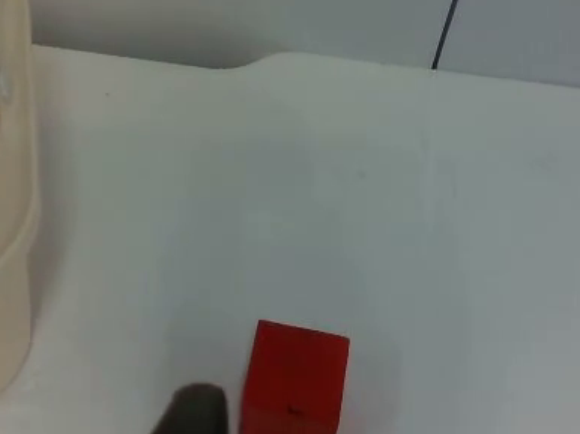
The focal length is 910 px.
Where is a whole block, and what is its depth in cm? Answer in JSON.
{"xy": [296, 388], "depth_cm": 46.4}
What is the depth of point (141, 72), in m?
0.67
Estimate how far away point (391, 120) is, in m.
0.66
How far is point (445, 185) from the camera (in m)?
0.62
